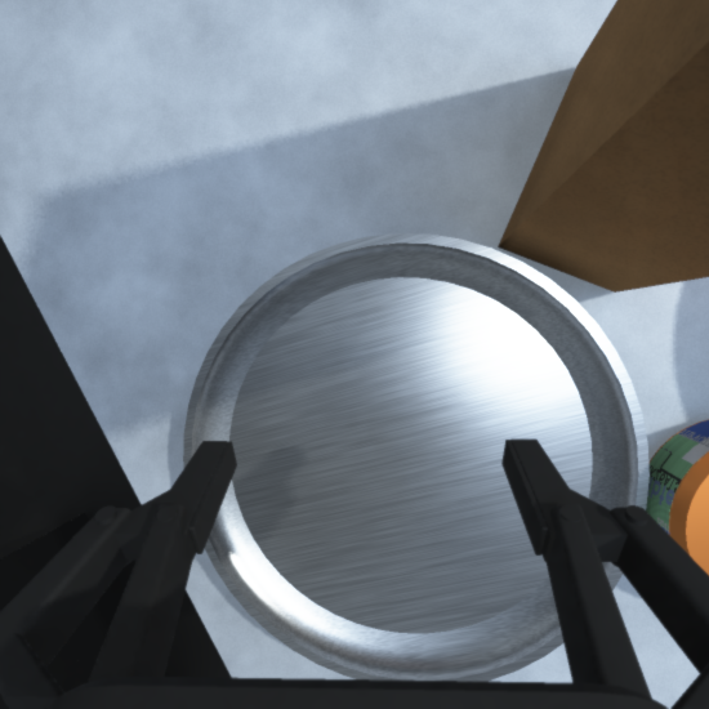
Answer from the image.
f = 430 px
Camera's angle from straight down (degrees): 9°
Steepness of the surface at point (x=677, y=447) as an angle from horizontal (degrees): 90°
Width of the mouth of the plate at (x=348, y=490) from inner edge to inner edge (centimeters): 22.3 centimetres
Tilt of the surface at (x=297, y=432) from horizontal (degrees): 0°
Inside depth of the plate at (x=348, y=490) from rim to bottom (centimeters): 1.3 centimetres
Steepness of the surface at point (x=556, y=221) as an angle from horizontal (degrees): 90°
